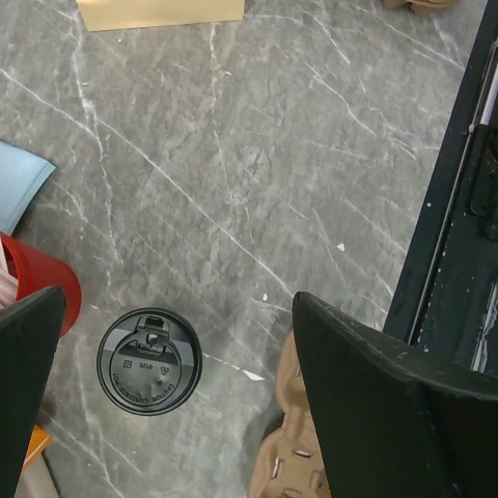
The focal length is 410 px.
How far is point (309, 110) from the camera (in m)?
0.51
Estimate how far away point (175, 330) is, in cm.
33.8
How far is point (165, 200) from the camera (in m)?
0.49
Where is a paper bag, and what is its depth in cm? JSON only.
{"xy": [103, 15], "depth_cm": 51.9}
